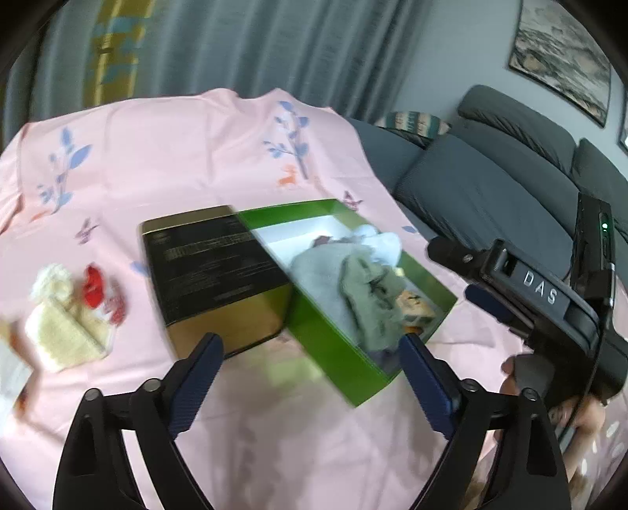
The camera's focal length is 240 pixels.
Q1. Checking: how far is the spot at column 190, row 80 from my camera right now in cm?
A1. Roughly 61.9 centimeters from the viewpoint.

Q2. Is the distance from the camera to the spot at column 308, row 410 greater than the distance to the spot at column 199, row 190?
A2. No.

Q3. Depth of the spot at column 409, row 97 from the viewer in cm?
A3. Somewhere near 106.9 centimeters.

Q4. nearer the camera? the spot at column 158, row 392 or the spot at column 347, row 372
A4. The spot at column 158, row 392 is closer.

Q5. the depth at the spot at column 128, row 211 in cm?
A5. The depth is 34.9 centimeters.

